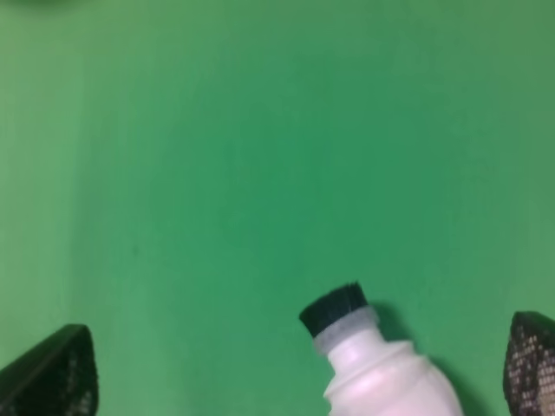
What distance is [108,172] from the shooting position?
0.821 feet

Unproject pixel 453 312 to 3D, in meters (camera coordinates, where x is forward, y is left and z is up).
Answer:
(0.208, -0.068, -0.041)

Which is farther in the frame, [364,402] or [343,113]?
[343,113]

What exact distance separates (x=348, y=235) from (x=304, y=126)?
5.4 cm

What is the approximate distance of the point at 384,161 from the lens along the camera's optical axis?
0.750 ft

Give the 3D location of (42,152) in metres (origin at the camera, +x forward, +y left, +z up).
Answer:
(0.258, 0.115, 0.027)

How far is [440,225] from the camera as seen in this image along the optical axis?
0.218 meters

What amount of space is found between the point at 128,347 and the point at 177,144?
0.093 m

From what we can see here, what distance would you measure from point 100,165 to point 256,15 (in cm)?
10.4

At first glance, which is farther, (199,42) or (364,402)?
(199,42)

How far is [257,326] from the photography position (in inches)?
8.61

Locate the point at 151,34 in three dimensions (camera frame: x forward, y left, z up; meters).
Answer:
(0.265, 0.064, 0.087)

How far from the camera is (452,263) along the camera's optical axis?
21.3cm

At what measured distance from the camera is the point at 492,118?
22.6cm

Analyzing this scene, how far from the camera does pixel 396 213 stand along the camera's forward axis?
0.222 m

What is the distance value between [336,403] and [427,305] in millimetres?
56

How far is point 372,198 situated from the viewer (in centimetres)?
22.5

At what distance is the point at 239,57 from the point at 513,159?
0.131 metres

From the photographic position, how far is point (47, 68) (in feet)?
0.890

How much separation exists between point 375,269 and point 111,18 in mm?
183
